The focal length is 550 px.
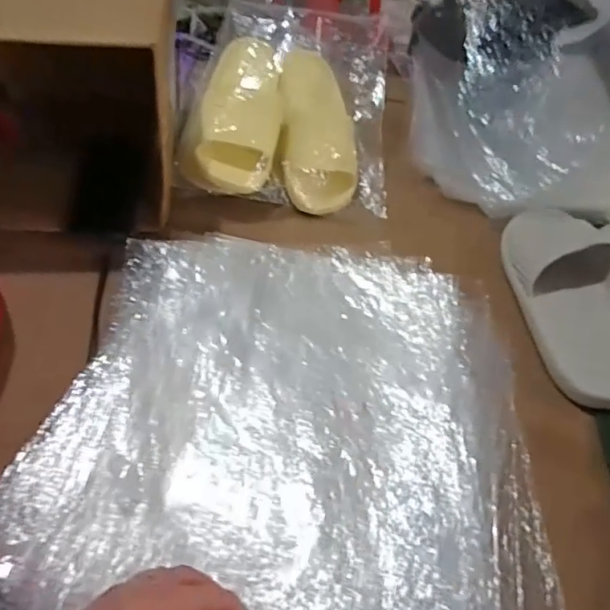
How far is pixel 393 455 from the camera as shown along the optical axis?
1.613ft

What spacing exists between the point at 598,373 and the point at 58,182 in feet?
2.185

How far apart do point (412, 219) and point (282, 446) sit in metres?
0.382

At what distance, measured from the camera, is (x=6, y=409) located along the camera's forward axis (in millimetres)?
518

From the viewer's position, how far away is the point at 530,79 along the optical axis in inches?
30.07

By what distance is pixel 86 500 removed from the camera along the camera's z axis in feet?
1.447

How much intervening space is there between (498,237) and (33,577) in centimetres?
61.1

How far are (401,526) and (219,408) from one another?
0.593 ft

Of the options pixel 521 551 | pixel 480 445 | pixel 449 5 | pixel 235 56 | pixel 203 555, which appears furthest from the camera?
pixel 449 5

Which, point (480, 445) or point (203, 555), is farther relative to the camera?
point (480, 445)

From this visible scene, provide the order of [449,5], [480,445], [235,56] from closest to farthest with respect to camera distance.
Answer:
[480,445] → [235,56] → [449,5]

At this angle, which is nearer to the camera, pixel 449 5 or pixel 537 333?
pixel 537 333

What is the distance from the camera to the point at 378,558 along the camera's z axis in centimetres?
43.6

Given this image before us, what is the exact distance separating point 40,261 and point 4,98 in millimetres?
230

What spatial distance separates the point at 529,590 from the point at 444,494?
95 mm

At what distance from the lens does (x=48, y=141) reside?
0.661 metres

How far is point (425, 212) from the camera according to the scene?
0.745 metres

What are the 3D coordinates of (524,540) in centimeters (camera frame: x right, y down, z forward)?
(18.3, 19.5, 48.5)

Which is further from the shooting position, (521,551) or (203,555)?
(521,551)

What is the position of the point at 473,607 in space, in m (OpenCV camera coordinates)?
(0.122, 0.216, 0.423)

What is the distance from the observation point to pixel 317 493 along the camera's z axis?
467 mm

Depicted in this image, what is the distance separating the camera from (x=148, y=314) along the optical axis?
0.539m

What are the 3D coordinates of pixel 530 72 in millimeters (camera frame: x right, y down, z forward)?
(324, -334, 766)
